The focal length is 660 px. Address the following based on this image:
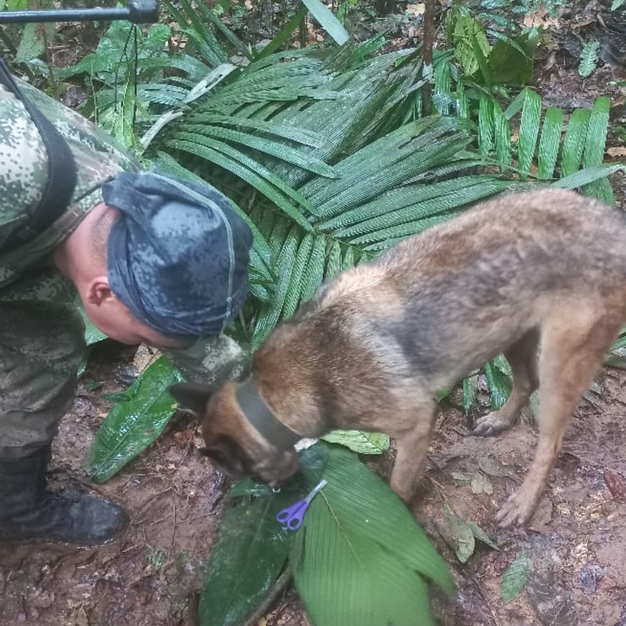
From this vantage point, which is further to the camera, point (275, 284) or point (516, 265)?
point (275, 284)

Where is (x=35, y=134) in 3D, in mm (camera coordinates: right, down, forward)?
(-799, -514, 1927)

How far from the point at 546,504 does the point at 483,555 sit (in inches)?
16.9

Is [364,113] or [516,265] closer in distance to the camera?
[516,265]

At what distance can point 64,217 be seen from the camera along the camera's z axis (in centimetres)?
202

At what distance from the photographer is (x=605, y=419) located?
349cm

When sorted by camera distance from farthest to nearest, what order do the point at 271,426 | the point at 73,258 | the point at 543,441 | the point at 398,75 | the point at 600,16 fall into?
the point at 600,16 → the point at 398,75 → the point at 543,441 → the point at 271,426 → the point at 73,258

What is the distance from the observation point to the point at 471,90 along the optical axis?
4.80 m

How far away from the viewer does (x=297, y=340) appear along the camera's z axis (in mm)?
2704

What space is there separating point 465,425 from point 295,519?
1270 mm

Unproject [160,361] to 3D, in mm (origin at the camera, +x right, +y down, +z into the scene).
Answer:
(-784, 252, 3401)

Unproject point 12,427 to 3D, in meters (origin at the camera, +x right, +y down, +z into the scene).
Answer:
(-1.28, 0.49, 2.82)

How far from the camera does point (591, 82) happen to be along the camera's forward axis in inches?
222

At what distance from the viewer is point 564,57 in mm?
5923

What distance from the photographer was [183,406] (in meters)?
2.58

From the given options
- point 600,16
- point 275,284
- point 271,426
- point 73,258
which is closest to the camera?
point 73,258

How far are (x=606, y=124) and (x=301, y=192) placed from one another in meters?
2.03

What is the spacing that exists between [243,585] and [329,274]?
5.63ft

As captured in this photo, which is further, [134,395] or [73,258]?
[134,395]

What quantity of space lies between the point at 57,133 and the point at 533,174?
302 cm

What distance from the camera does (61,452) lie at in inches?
139

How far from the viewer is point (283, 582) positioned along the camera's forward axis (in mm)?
2726

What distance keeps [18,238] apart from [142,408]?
1513 mm
